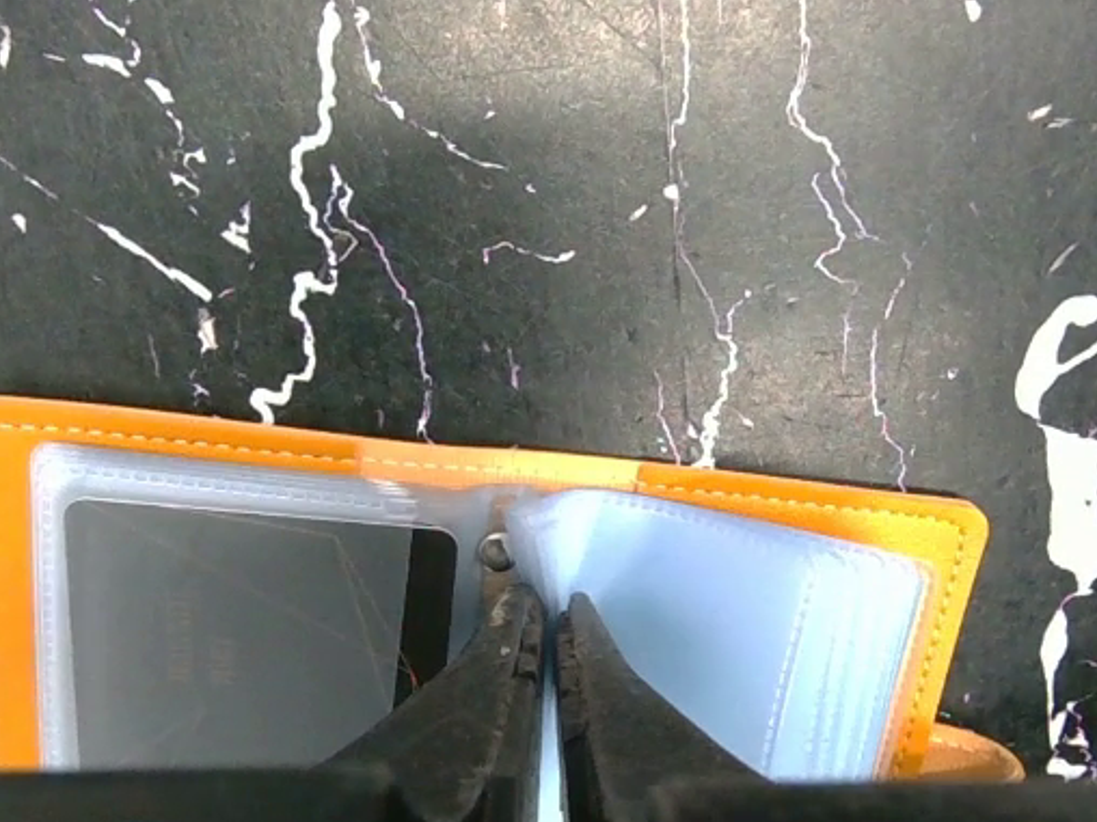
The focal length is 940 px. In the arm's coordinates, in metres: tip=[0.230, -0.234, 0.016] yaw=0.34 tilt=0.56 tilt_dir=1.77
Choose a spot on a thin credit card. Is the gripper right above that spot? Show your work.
Thin credit card: at (258, 622)
Spot straight below the gripper: (545, 601)
Error right in the image ≈ -0.045 m
Error up in the image ≈ -0.002 m
Image right, in the arm's axes = (cos(yaw), sin(yaw)) = (cos(0.34), sin(0.34)) = (0.943, 0.333)
Image up, in the arm's axes = (-sin(yaw), cos(yaw)) = (-0.333, 0.943)
Move = error right × image right + error up × image up = -0.045 × (0.943, 0.333) + (-0.002) × (-0.333, 0.943) = (-0.042, -0.017) m
New position = tip + move = (0.230, -0.234) + (-0.042, -0.017) = (0.188, -0.251) m
Distance to move = √((-0.042)² + (-0.017)²) = 0.045 m
Lined up (within 0.02 m)? 0.045 ≥ 0.02, so no
